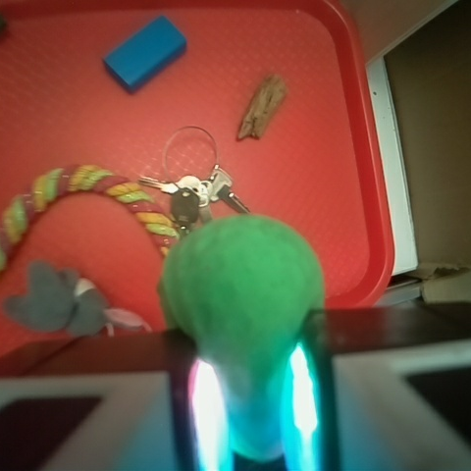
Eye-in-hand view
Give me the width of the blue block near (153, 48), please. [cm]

3.2 centimeters

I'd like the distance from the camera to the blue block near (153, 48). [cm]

23.8 centimeters

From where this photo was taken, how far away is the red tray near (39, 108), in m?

0.229 meters

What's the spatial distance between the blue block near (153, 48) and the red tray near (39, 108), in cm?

9.6 centimeters

